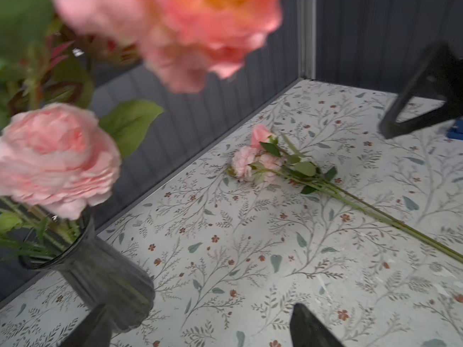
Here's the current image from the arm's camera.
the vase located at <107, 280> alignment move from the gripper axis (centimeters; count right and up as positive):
-12.7, -17.9
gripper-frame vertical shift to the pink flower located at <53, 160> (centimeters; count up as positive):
3.5
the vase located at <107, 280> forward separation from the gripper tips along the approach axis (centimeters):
17.6
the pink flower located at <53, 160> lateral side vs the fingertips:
left
